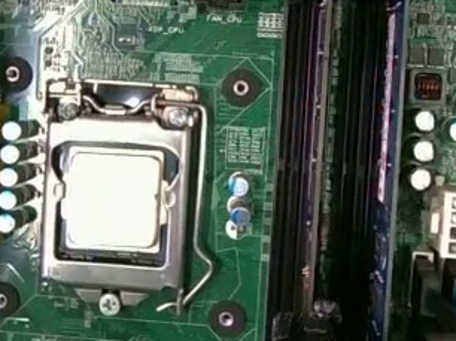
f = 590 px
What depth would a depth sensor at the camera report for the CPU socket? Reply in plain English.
The distance from the camera to the CPU socket is 18.7 centimeters.

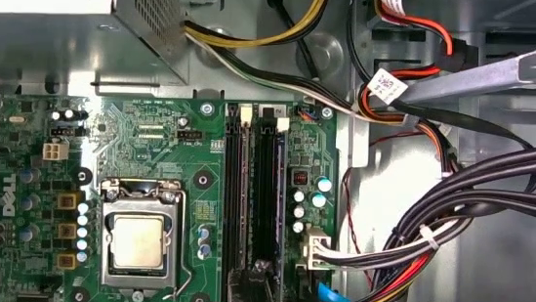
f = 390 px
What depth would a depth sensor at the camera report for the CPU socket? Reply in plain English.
The distance from the camera to the CPU socket is 23.4 centimeters.

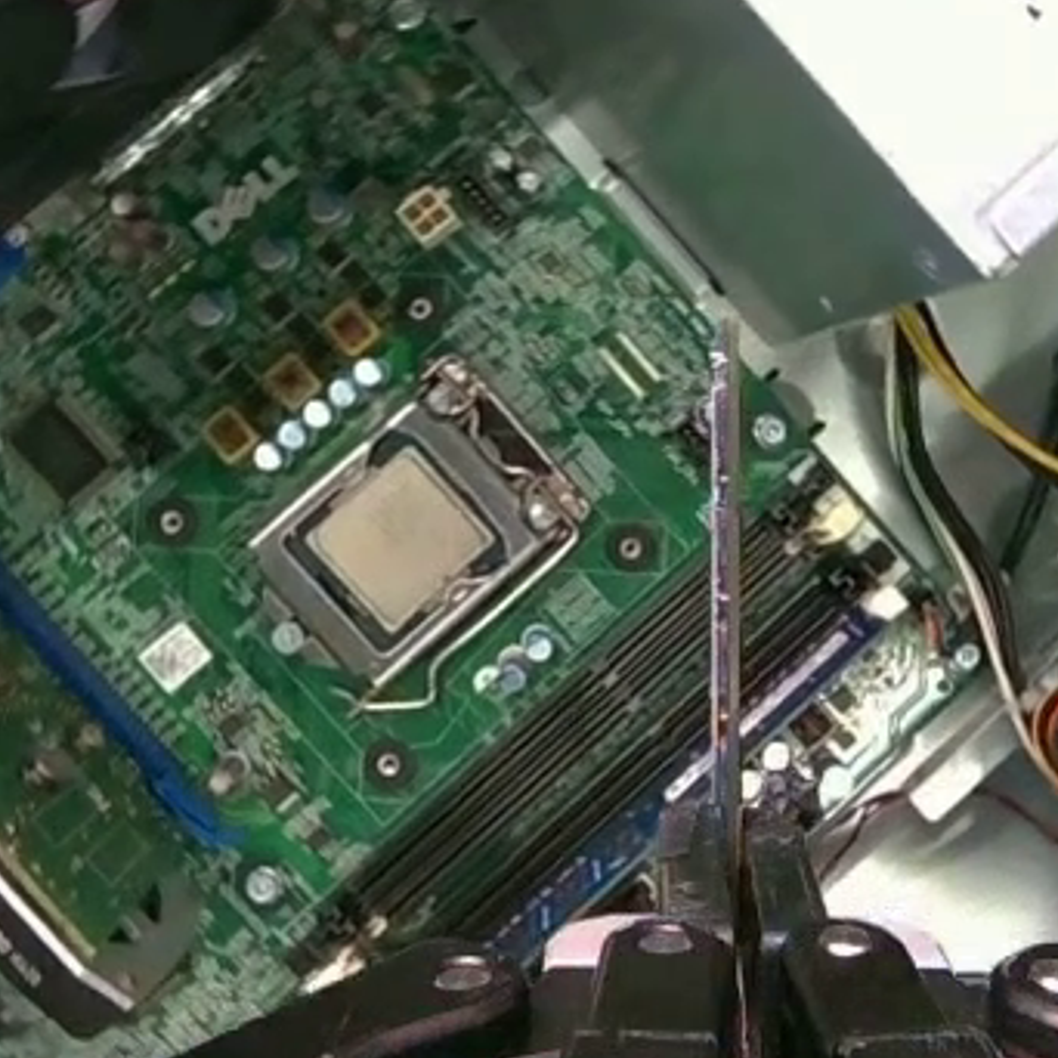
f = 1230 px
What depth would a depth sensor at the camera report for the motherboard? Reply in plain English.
The distance from the camera to the motherboard is 28.3 centimeters.

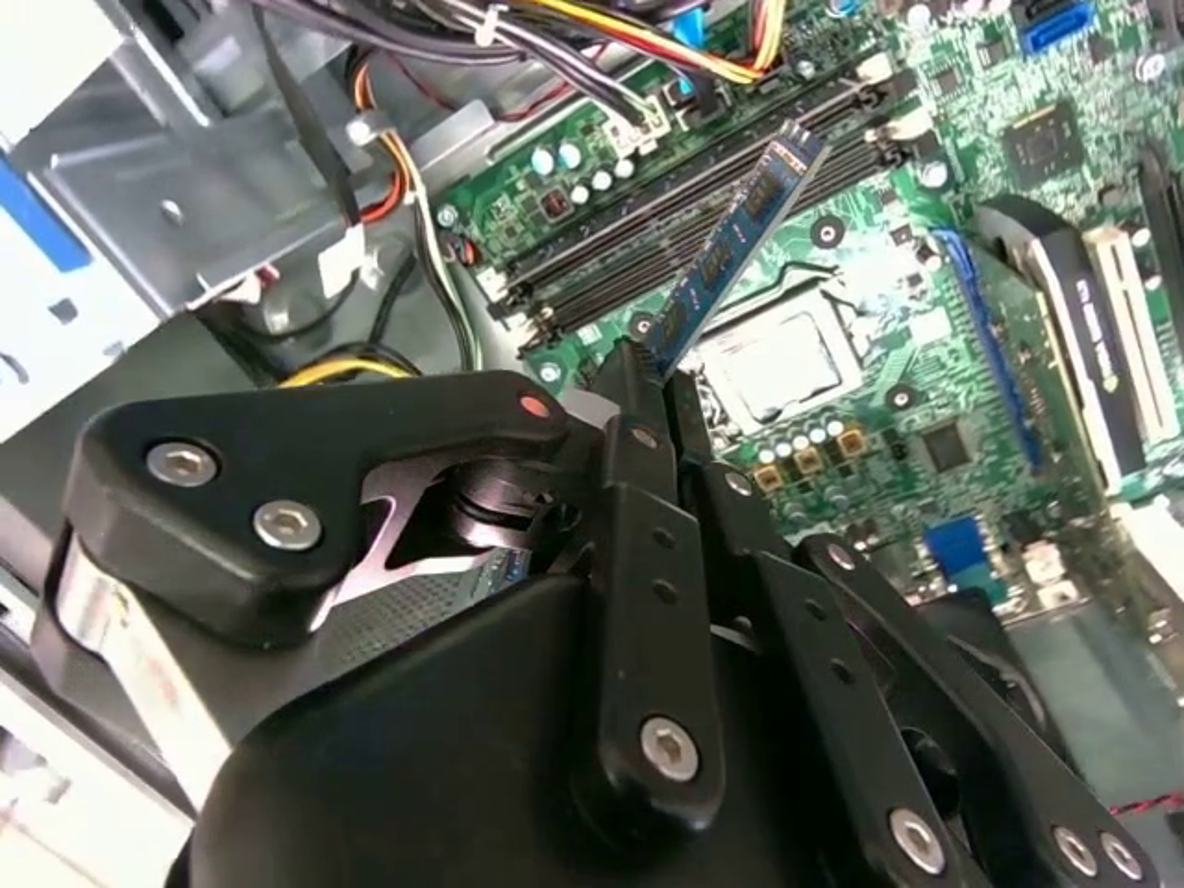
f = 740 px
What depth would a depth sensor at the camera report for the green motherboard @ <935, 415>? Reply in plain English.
The distance from the camera to the green motherboard @ <935, 415> is 29.5 centimeters.

